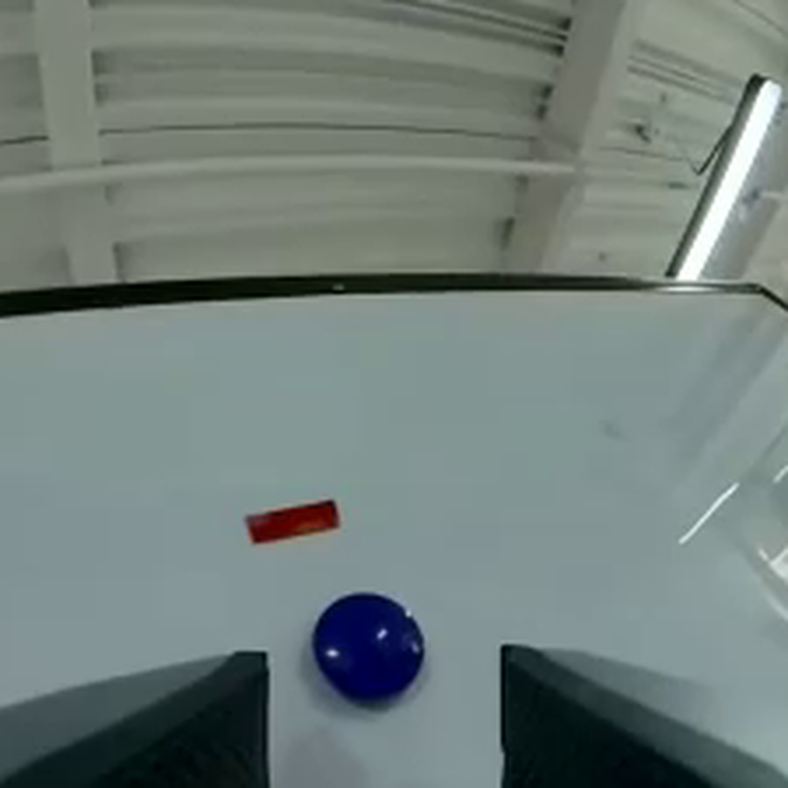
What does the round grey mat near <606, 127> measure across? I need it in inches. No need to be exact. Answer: round grey mat not found
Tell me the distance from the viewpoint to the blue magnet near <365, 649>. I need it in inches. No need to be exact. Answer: 5 inches
